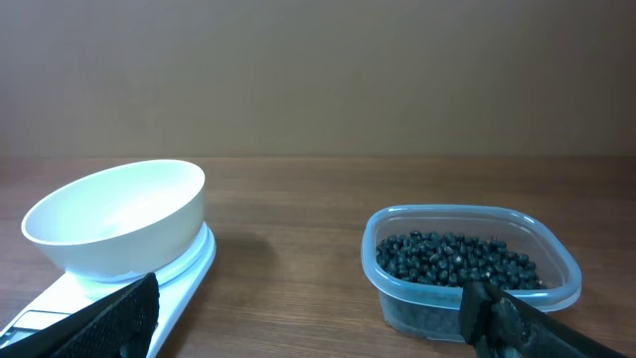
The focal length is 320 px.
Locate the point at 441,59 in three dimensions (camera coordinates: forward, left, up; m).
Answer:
(0.517, -0.205, 0.193)

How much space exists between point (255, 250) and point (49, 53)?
1.955 ft

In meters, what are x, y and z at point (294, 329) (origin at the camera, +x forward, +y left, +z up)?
(0.294, 0.018, -0.138)

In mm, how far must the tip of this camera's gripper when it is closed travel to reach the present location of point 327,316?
230

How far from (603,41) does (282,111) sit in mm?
510

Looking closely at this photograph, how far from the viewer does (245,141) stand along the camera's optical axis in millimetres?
644

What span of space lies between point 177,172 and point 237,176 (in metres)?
0.190

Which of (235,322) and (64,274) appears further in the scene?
(64,274)

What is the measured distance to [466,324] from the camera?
9.5cm

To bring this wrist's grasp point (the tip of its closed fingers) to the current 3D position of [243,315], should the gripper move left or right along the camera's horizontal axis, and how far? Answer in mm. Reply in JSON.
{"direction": "left", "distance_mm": 68}

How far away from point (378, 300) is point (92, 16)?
0.668 meters

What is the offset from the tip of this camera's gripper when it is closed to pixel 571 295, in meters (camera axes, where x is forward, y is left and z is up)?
(0.126, -0.178, -0.046)

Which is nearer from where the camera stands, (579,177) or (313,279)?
(313,279)

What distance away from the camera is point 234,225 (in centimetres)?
44.8

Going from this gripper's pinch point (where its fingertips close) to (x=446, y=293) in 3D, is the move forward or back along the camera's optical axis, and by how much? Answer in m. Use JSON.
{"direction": "forward", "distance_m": 0.131}

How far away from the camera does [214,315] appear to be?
12.33 inches

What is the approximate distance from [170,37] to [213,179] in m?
0.264

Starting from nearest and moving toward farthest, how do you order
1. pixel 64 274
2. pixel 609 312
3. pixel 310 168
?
1. pixel 609 312
2. pixel 64 274
3. pixel 310 168

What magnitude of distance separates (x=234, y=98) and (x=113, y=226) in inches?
12.44

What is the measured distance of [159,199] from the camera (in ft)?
1.320

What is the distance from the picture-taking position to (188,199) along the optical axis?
306mm

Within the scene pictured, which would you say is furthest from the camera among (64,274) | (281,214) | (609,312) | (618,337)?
(281,214)

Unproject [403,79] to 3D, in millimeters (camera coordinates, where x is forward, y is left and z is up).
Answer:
(541, -150, 167)

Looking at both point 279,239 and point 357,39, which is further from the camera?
point 357,39

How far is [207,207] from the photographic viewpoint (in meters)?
0.497

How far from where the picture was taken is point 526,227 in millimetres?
293

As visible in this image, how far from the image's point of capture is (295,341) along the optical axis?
283 mm
